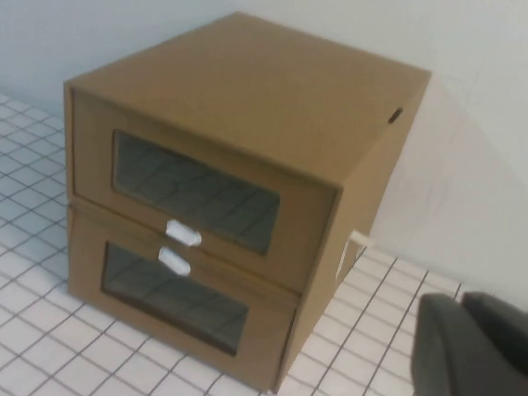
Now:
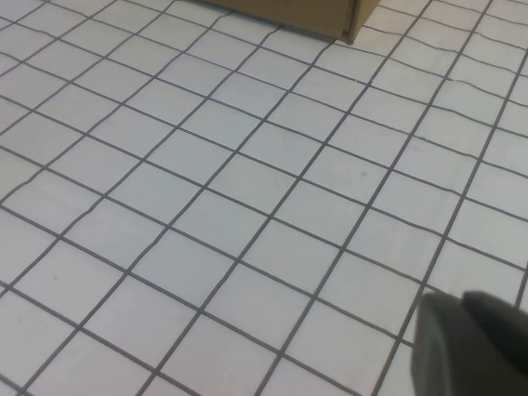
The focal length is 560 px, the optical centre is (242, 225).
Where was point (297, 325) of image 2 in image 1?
out of view
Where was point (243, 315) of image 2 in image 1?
out of view
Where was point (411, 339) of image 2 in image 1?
out of view
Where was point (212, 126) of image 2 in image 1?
out of view
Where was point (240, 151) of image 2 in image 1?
out of view
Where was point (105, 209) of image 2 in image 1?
out of view
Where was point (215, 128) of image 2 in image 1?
out of view
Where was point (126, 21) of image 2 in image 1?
[106, 358]
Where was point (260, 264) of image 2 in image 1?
out of view
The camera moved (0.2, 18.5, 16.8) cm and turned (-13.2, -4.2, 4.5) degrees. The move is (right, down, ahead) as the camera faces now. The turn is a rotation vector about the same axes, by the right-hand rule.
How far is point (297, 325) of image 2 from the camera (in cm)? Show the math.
In image 1: out of view, so can't triangulate
Depth ~ 29.1 cm
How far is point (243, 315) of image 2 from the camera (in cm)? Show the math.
In image 1: out of view, so can't triangulate
Depth ~ 29.5 cm
